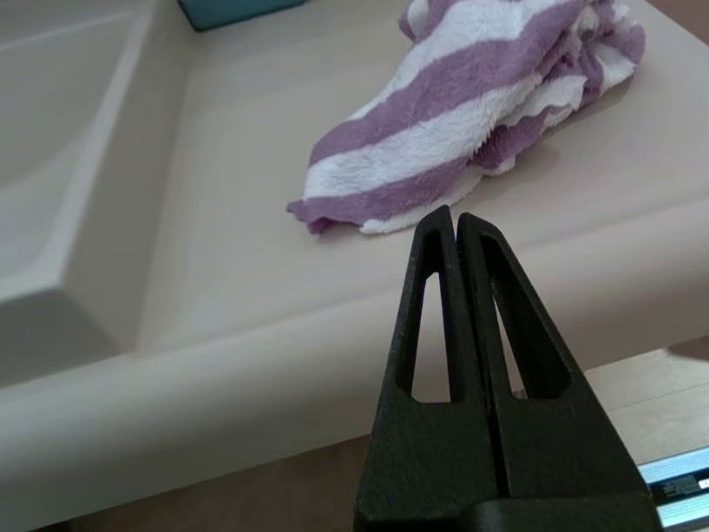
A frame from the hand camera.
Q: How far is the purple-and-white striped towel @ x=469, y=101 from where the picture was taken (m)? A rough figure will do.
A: 0.28 m
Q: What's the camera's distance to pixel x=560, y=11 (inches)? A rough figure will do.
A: 11 in
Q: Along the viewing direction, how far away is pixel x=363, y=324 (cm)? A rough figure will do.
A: 27 cm
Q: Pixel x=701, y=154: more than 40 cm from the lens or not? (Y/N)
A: N
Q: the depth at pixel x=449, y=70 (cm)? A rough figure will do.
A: 29 cm
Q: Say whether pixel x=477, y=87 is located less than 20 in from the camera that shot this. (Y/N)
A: Y
